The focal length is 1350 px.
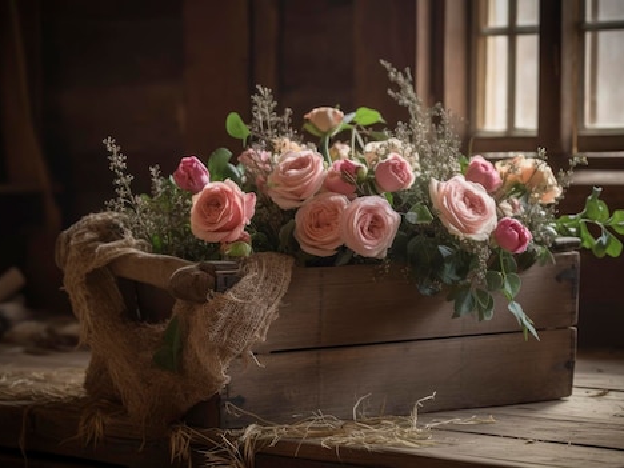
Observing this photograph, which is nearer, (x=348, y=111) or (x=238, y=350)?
(x=238, y=350)

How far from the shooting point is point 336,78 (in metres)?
4.13

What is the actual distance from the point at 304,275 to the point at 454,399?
0.47m

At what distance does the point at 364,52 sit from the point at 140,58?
94 centimetres

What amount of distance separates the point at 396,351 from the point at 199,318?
47cm

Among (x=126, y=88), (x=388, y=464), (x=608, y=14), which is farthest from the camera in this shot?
(x=126, y=88)

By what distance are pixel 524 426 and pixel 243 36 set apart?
1.96 meters

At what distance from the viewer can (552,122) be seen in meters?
3.83

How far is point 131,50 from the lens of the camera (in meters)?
4.63

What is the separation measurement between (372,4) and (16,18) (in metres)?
1.42

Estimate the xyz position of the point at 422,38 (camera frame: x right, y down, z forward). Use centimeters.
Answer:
(32, -57, 394)

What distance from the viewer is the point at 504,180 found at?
9.45 ft

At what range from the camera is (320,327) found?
2.69 meters

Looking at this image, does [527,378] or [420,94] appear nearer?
[527,378]

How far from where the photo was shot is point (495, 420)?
2758mm

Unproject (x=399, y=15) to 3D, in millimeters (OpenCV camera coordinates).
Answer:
(256, -640, 3958)

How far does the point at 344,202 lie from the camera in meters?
2.62

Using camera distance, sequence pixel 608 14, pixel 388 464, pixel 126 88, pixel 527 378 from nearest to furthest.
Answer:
pixel 388 464, pixel 527 378, pixel 608 14, pixel 126 88

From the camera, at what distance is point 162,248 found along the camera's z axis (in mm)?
2834

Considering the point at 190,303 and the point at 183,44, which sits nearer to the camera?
the point at 190,303

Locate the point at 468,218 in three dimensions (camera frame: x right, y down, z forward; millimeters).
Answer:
(304, -31, 2620)

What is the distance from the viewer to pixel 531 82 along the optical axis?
13.1 feet

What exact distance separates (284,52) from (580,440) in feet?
6.72
